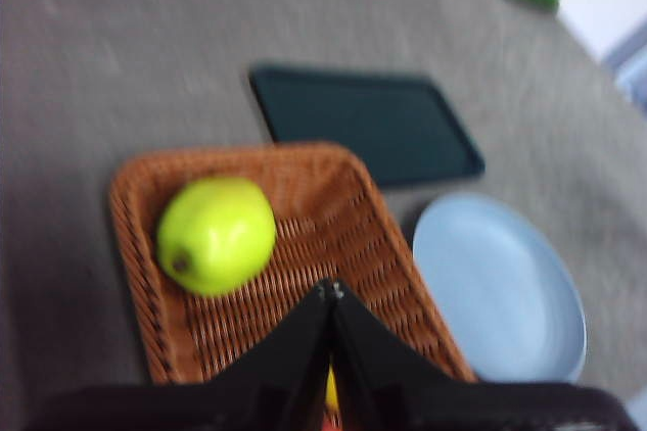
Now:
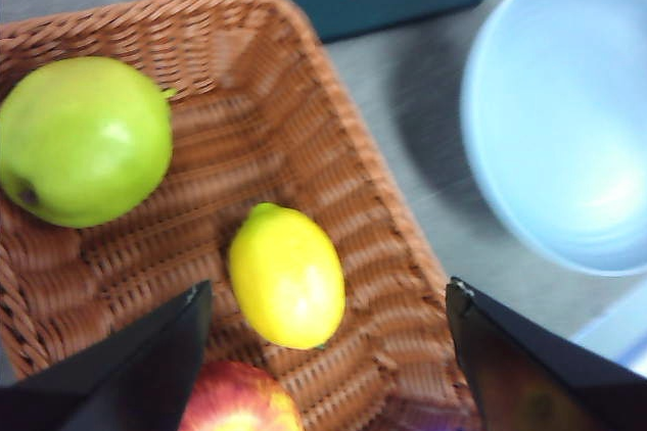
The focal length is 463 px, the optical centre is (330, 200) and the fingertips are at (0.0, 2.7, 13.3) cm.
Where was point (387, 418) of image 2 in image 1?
out of view
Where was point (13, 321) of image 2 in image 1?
[163, 353]
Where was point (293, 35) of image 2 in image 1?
[357, 179]
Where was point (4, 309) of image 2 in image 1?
[157, 343]
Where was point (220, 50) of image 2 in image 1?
[301, 186]
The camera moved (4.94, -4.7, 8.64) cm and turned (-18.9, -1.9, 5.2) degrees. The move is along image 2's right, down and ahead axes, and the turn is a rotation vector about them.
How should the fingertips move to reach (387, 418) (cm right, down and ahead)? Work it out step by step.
Same point in image 1: out of view, so can't triangulate
Depth by eye: about 27.8 cm
Right of the camera = (x - centre x) * depth / focal length = (387 - 330) * 27.8 / 463 = 3.4 cm
Down from the camera = (y - centre y) * depth / focal length = (418 - 200) * 27.8 / 463 = 13.1 cm
From the fingertips = (right, down, depth) - fingertips = (3.4, 13.1, 27.8) - (0.0, 2.7, 13.3) = (3.4, 10.4, 14.5) cm
If I closed now, would that point be between the fingertips? no
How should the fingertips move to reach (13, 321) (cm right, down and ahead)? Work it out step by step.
Same point in image 1: (163, 353)
Lens distortion: small
With the camera's turn undone = (163, 353) rotated by (18.9, 1.9, -5.2) degrees = (196, 207)
Shift in x = 196 - 13 = 183 px
Pixels from centre = 196 - 330 = -134 px
Depth = (focal length * move right - pixels from centre * move ahead) / shift = (463 * 4.94 - (-134) * 8.64) / 183 = (2287.22 - (-1157.76)) / 183 = 3444.98 / 183 = 18.8 cm
Right of the camera = (x - centre x) * depth / focal length = (13 - 330) * 18.8 / 463 = -12.9 cm
Down from the camera = (y - centre y) * depth / focal length = (321 - 200) * 18.8 / 463 = 4.9 cm
From the fingertips = (right, down, depth) - fingertips = (-12.9, 4.9, 18.8) - (0.0, 2.7, 13.3) = (-12.9, 2.2, 5.5) cm
If I closed now, would that point be between the fingertips? no
